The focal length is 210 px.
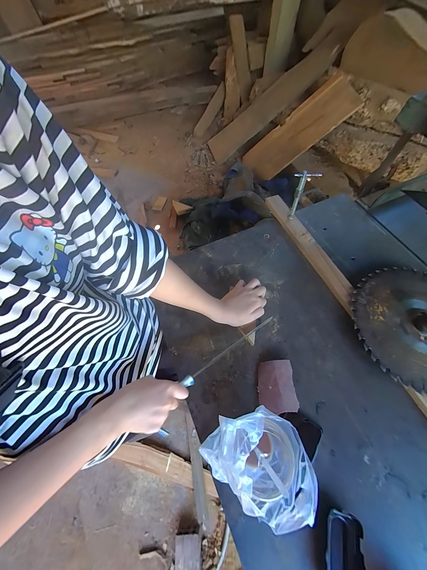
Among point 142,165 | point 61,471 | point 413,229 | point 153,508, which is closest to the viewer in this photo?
point 61,471

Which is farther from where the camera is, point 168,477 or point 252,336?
point 168,477

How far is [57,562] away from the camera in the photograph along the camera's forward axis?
0.83 m

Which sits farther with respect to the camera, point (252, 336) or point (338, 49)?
point (338, 49)

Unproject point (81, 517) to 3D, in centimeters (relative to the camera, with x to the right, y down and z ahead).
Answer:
(-56.8, 99.9, 89.0)

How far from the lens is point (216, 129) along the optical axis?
6.789 ft

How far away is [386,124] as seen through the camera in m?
1.29

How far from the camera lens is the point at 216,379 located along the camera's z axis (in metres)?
0.44

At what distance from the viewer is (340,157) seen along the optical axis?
1443 mm

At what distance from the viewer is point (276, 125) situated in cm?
173.7

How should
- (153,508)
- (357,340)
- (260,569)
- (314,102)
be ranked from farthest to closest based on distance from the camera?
(314,102) → (153,508) → (357,340) → (260,569)

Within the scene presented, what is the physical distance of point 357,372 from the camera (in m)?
0.43

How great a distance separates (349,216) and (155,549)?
1.44 metres

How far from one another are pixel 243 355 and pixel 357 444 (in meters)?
0.25

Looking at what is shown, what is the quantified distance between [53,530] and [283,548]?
3.749 ft

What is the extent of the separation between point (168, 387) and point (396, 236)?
74.4 centimetres

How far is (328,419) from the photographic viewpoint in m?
0.40

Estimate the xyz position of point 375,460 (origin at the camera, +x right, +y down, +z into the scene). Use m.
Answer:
(0.290, 0.314, 0.372)

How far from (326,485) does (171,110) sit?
2.91m

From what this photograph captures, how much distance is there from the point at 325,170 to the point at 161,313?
5.893ft

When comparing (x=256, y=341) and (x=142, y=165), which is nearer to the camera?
(x=256, y=341)

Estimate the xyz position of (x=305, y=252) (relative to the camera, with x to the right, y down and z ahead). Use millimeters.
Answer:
(253, -88, 571)

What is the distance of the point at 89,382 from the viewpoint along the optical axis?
0.997 feet
